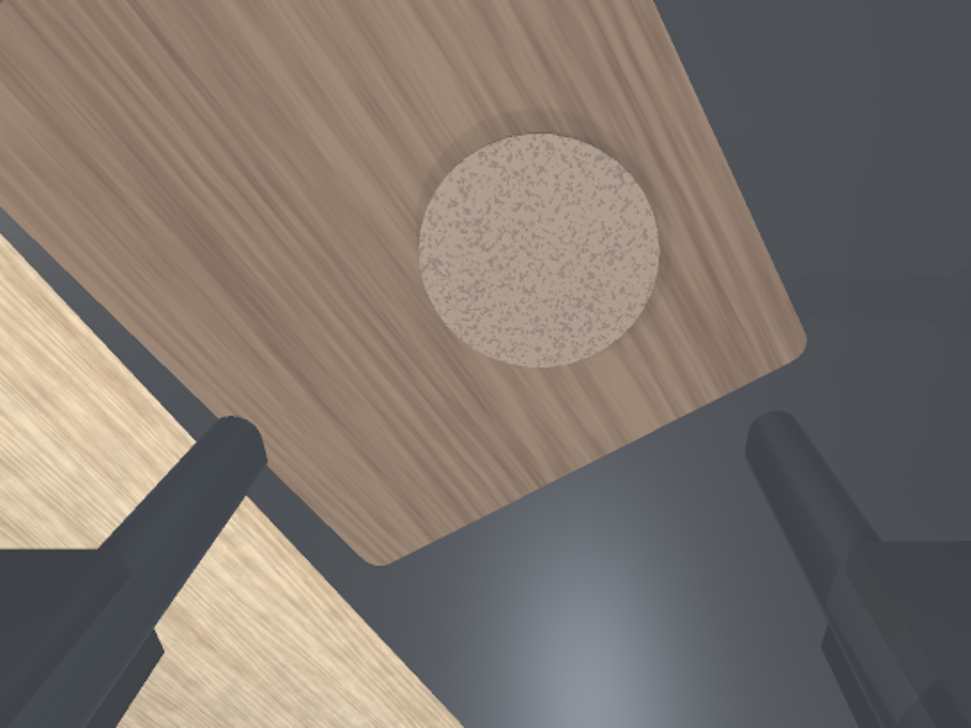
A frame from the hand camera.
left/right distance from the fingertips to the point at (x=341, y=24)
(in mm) 60 millimetres to the left
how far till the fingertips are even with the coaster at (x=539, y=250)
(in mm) ~113 millimetres
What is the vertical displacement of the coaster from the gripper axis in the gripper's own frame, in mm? 10 millimetres up
